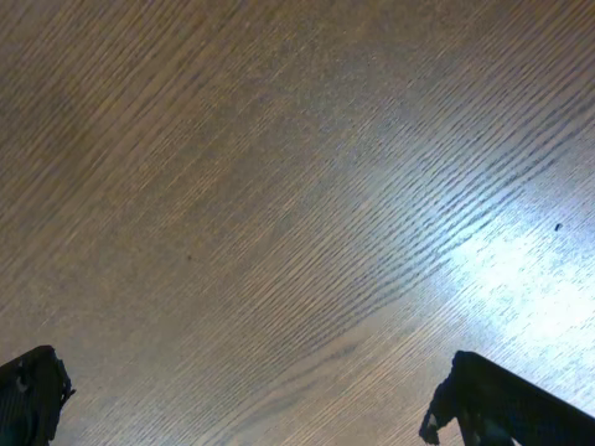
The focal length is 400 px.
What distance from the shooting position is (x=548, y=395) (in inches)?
2.96

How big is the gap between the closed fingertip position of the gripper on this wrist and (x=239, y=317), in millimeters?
143

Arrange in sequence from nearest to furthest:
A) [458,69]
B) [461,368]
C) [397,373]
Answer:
[461,368], [458,69], [397,373]

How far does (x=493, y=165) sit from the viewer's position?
23.7 cm

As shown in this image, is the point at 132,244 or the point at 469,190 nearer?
the point at 132,244

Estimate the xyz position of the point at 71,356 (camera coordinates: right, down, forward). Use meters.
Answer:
(-0.132, 0.078, 0.222)

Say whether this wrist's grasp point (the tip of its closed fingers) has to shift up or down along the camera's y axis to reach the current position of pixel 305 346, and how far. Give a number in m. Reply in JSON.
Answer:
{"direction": "down", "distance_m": 0.040}

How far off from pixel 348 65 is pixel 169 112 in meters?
0.095

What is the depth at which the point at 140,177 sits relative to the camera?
0.204 metres

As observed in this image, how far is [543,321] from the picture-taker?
27.0 centimetres

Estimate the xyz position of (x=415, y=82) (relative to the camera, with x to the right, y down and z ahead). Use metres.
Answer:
(0.061, -0.074, 0.217)

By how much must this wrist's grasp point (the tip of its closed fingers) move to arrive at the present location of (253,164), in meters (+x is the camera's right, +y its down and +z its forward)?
(-0.013, -0.066, 0.119)

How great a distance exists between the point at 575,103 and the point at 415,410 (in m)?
0.206

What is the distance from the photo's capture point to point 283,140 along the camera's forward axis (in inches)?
8.36

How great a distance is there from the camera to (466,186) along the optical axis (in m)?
0.237

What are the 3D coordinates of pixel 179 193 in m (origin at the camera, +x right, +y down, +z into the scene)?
(-0.063, -0.016, 0.210)

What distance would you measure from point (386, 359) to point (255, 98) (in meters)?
0.176

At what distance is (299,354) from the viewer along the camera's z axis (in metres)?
0.247

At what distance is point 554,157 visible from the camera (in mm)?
242

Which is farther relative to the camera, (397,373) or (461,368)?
(397,373)

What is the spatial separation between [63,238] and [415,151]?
0.197m

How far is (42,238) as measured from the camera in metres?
0.203

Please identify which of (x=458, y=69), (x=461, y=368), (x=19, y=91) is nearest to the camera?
(x=461, y=368)

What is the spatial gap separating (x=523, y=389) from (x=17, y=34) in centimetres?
23.4

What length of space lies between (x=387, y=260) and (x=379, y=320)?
0.038 meters

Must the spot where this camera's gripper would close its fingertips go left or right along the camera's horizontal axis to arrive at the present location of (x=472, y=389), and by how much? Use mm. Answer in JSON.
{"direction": "right", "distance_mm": 47}

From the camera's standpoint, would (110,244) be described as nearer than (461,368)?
No
